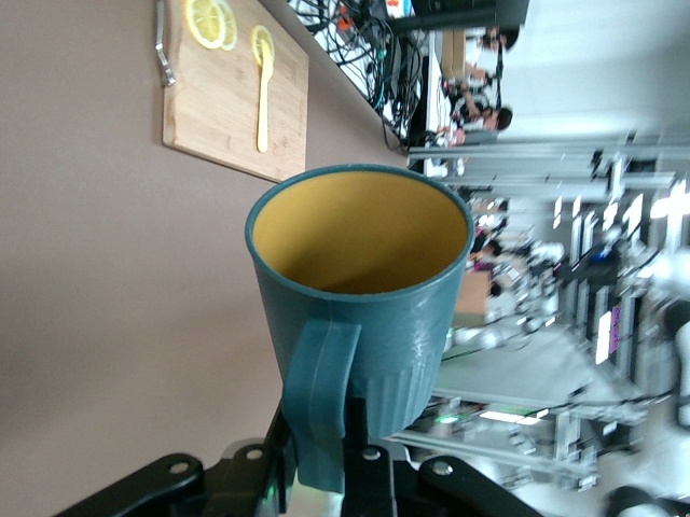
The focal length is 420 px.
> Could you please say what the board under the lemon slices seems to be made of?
Light-coloured wood or bamboo
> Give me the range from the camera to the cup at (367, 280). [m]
Around 0.197 m
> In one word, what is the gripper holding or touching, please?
Mug
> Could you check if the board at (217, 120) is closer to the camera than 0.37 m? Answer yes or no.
No
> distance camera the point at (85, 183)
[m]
Around 0.370 m
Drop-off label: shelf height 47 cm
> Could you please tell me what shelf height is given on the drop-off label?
The shelf height given on the label is 47 cm.
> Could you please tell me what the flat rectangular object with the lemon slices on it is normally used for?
It is normally used as a surface for cutting or serving food.
